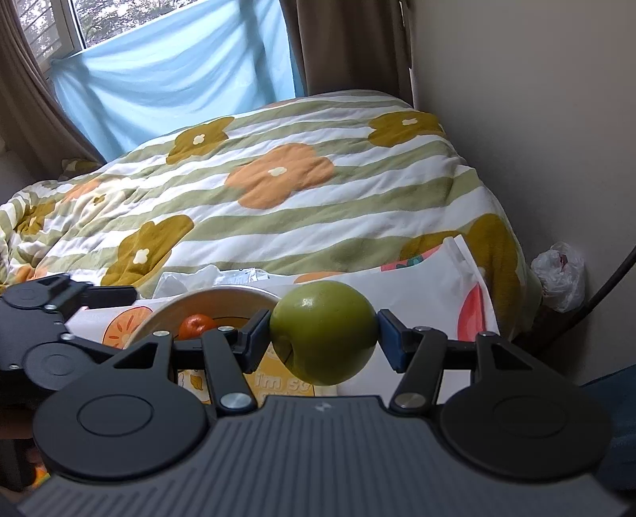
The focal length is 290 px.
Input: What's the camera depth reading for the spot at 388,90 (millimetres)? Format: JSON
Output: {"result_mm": 1196}
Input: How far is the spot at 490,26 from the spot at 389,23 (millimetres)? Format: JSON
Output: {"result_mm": 584}
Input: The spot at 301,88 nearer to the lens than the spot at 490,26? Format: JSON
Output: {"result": false}
